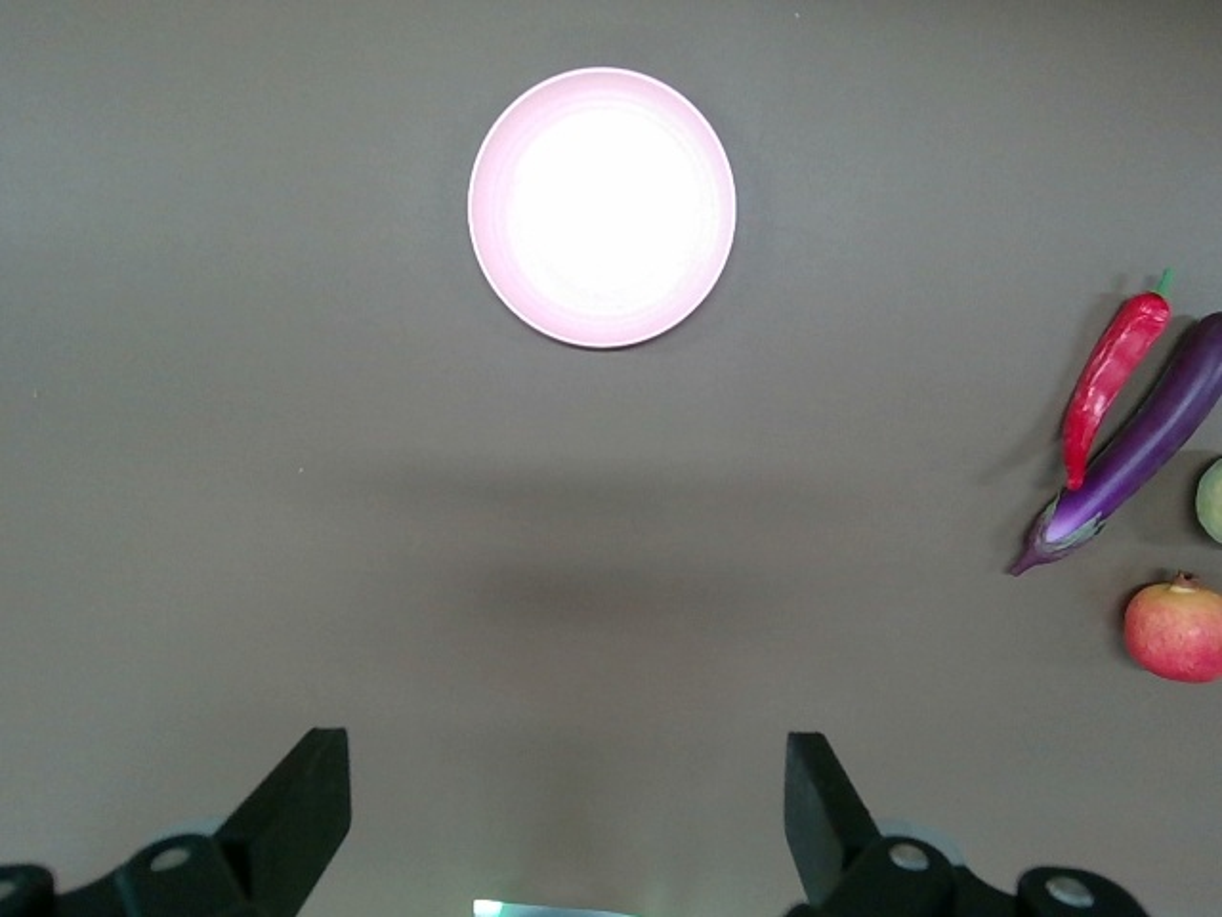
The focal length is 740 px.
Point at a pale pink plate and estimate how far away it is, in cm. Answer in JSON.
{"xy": [602, 207], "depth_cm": 55.5}
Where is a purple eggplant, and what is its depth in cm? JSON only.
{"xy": [1131, 451], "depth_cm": 57.1}
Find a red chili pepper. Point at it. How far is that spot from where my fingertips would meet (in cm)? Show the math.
Where the fingertips would meet: at (570, 746), depth ≈ 16.4 cm
Red chili pepper: at (1108, 381), depth ≈ 56.6 cm
Ahead = object depth - fingertip depth = 56.6 - 16.4 = 40.2 cm
Right of the fingertips ≈ 38.9 cm
Down from the fingertips ≈ -12.8 cm
Straight-line distance = √(ahead² + right² + down²) = √(40.2² + 38.9² + (-12.8)²) = 57.4 cm
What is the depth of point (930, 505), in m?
0.61
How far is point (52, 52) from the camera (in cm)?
54.8
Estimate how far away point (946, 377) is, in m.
0.59
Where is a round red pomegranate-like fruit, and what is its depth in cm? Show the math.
Pixel: (1173, 629)
Opposite edges: (1172, 581), (1172, 679)
Span in pixels = 679 - 581 = 98 px
True span ≈ 7.6 cm
Distance = focal length × true span / span in pixels = 740 × 7.6 / 98 = 57.4 cm
